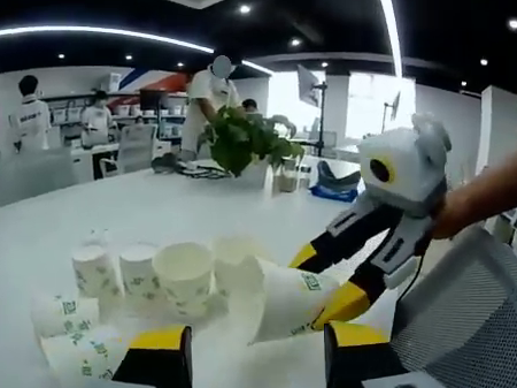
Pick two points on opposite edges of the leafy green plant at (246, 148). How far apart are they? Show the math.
Actual size ≈ 22.5 cm
Edge pixels: (229, 170), (269, 122)
Size in the image = sqrt((269 - 229)^2 + (170 - 122)^2) = 62 px
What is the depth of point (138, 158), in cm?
228.1
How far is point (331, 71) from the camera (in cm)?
512.2
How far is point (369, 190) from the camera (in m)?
0.23
